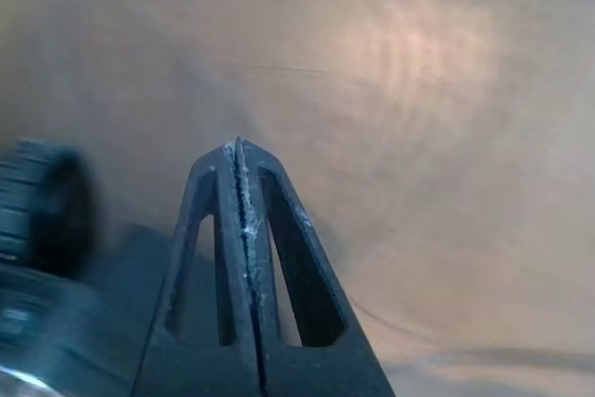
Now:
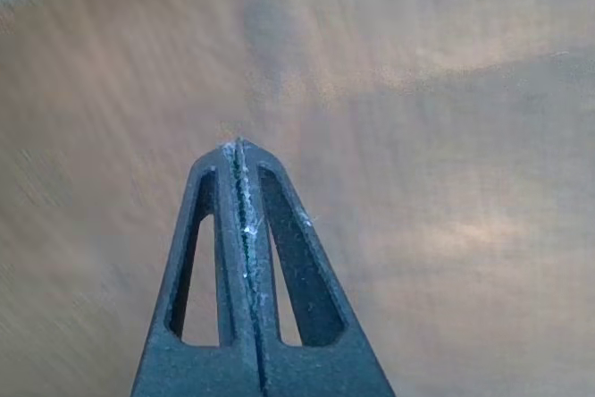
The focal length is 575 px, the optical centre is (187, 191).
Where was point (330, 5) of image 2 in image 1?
out of view
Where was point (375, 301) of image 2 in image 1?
out of view
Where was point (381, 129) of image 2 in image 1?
out of view
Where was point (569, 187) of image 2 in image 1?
out of view
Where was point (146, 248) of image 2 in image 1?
out of view
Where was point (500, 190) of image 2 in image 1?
out of view
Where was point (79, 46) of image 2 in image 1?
out of view
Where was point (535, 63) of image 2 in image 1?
out of view
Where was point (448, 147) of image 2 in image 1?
out of view
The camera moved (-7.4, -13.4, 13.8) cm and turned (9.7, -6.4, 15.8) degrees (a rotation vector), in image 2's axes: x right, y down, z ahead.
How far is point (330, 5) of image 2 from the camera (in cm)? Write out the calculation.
Match in image 1: out of view, so can't triangulate
Depth ≈ 19.7 cm
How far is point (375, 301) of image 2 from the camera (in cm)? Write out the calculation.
Match in image 1: out of view, so can't triangulate
Depth ≈ 28.8 cm
